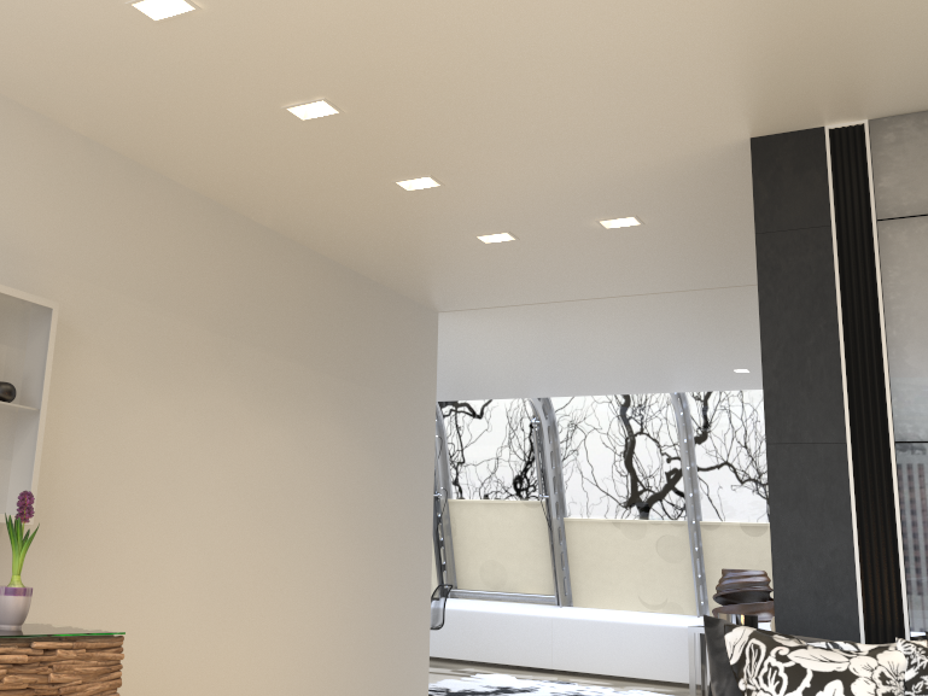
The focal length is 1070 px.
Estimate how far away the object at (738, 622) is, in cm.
434.4
